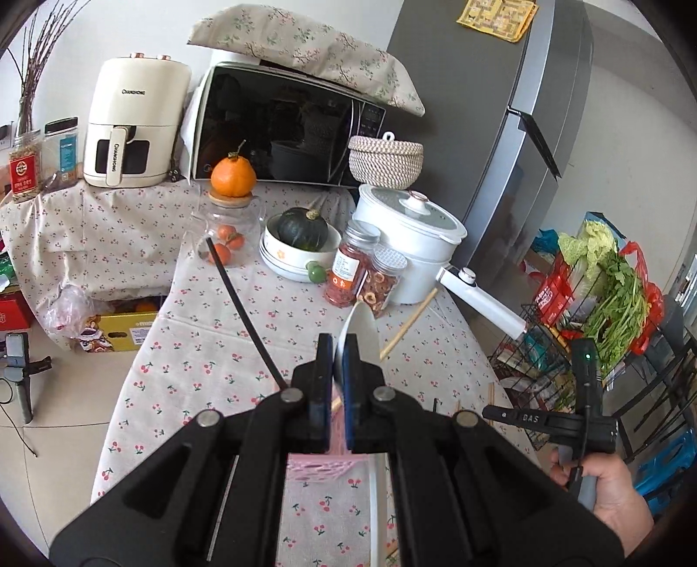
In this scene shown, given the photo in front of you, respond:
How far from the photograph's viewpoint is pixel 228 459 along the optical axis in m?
0.059

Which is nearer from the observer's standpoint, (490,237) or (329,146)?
(329,146)

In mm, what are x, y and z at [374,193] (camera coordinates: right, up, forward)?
(74, 158, 507)

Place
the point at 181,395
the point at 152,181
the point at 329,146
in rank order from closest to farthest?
the point at 181,395 < the point at 152,181 < the point at 329,146

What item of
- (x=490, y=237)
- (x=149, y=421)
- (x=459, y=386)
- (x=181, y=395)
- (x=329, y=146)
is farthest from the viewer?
(x=490, y=237)

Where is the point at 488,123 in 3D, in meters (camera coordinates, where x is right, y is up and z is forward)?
(0.405, 0.403, 0.546)

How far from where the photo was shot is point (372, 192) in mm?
509

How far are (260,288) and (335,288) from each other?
13.1 cm

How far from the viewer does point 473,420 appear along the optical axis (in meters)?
0.062

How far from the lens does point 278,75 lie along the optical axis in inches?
16.56

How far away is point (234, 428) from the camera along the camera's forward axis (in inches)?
2.61

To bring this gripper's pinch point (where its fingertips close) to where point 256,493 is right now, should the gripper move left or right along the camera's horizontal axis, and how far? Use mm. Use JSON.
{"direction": "left", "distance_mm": 17}

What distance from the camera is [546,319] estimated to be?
1.436 feet

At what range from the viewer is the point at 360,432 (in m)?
0.069

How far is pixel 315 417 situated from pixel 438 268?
45.9 centimetres

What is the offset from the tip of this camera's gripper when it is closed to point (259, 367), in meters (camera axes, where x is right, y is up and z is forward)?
(-0.101, -0.087, 0.196)

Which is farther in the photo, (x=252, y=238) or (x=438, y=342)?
(x=252, y=238)

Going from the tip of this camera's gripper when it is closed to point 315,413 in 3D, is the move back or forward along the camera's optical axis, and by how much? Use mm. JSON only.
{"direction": "back", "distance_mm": 57}

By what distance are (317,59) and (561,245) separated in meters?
0.608

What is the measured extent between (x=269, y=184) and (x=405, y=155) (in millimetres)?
332

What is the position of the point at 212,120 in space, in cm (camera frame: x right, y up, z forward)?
(-24.0, 29.7, 41.4)

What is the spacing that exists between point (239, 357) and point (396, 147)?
45.8 centimetres

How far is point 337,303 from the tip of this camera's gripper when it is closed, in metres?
0.345

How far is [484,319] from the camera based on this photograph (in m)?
1.146

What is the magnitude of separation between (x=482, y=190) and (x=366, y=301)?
45.4 centimetres

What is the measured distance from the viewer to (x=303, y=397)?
78mm
